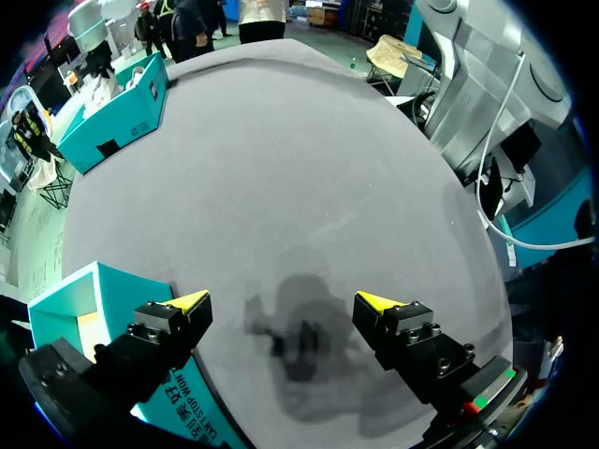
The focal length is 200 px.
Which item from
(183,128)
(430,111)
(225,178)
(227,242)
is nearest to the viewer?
(227,242)

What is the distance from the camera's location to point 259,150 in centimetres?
33.4

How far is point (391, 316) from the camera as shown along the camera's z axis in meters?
0.07

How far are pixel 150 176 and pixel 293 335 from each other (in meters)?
0.38

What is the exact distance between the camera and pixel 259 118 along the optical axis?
0.37 meters

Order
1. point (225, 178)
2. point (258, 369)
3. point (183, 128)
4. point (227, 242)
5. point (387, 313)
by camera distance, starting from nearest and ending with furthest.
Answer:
point (387, 313) → point (258, 369) → point (227, 242) → point (225, 178) → point (183, 128)

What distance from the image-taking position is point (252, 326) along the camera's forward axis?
8.80 inches

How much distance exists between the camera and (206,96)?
0.42 m

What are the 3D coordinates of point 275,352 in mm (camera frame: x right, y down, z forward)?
(-21, 161, 211)

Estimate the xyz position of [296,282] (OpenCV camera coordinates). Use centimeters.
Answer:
(0.5, 7.5, 24.9)

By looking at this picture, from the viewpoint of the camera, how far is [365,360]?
206mm

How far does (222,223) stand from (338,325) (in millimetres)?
214

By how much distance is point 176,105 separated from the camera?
0.41m

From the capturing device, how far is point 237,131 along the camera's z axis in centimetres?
35.5

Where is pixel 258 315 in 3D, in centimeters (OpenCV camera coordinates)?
(-4.3, 11.6, 23.0)

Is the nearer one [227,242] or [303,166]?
[227,242]

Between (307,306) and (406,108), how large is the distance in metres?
0.99

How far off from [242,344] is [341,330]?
12.7cm

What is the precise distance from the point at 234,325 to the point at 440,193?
434 mm

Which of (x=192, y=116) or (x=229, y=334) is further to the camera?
(x=192, y=116)

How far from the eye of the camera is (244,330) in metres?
0.22

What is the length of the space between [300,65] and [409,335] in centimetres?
73.5

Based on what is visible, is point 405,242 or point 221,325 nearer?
point 221,325
